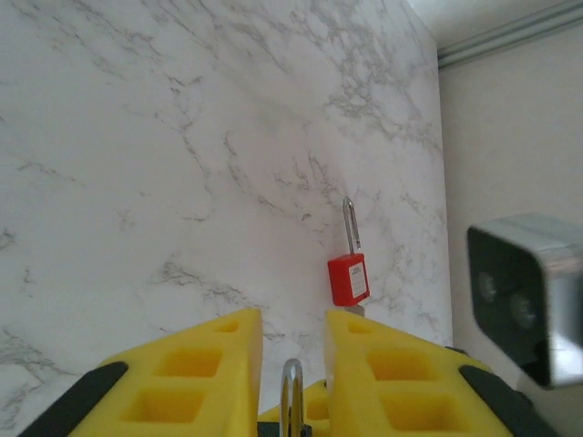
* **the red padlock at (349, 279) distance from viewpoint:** 0.340 m
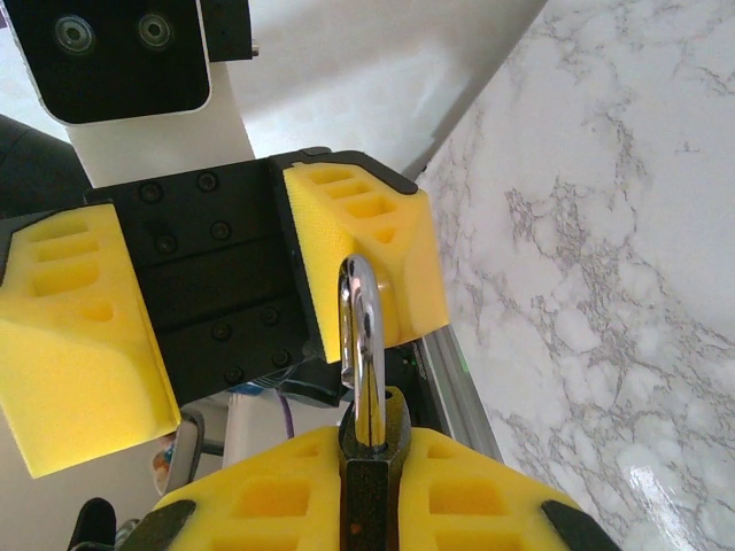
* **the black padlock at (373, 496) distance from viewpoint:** 0.069 m
